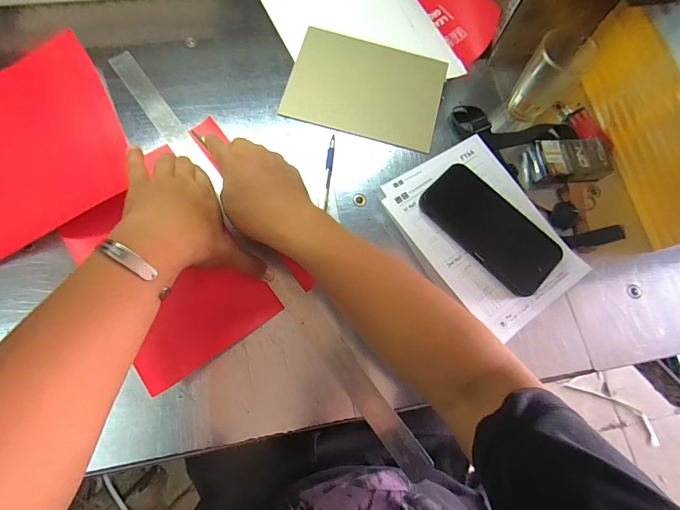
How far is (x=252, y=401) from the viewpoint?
36.5 cm

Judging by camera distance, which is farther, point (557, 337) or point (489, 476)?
point (557, 337)

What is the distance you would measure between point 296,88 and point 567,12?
349 mm

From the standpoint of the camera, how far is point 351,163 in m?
0.444

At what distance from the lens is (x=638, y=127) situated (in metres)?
0.433

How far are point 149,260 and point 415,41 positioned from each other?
46.3 cm

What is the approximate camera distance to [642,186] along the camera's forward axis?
1.434 feet

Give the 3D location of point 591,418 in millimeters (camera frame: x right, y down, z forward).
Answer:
(793, 517, 1090)

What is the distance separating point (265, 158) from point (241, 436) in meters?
0.283

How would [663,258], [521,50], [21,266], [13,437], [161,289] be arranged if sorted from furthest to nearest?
[521,50] > [663,258] > [21,266] > [161,289] > [13,437]

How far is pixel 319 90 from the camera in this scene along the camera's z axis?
1.543 feet

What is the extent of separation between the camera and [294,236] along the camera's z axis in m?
0.322

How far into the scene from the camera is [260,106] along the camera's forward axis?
1.496 ft

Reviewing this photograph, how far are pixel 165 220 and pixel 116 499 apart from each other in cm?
76.6

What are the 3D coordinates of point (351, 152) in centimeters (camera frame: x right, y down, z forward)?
(1.5, -13.3, 45.0)

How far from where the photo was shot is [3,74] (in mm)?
412

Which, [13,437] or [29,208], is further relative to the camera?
[29,208]

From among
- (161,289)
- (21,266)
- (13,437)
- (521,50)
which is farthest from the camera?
(521,50)

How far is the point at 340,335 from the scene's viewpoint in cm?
38.5

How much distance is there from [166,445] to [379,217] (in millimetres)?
335

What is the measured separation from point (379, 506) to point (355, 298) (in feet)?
0.574

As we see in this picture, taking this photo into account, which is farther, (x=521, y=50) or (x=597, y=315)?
(x=521, y=50)

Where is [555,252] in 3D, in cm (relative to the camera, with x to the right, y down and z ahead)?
(24.2, -0.3, 38.9)
